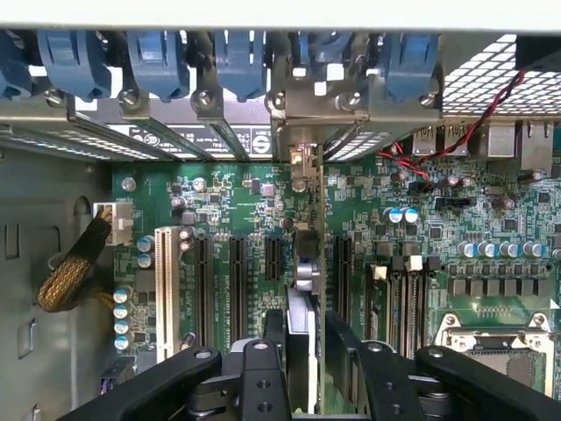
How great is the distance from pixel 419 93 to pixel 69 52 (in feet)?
0.276

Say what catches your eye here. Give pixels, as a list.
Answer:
- gpu (303, 290)

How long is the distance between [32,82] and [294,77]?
0.227 ft

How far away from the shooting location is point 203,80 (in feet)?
0.298

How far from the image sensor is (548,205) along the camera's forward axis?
208mm

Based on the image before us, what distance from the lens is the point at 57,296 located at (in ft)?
0.450

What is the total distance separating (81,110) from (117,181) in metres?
0.115

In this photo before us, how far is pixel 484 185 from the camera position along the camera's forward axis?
207mm

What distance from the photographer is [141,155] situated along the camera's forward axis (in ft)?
0.577

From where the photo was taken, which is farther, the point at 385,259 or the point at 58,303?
the point at 385,259

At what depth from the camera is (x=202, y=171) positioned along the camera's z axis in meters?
0.204

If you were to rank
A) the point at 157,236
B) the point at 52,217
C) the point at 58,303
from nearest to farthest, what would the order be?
the point at 58,303 < the point at 52,217 < the point at 157,236

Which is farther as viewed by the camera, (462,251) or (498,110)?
(462,251)

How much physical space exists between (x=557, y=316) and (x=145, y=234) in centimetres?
25.8

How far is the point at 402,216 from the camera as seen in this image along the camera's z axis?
203 mm

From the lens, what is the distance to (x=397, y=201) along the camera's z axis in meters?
0.207

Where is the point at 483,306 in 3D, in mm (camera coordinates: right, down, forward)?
(125, 57, 210)

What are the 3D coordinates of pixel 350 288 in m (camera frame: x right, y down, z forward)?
(0.042, 0.044, 0.205)
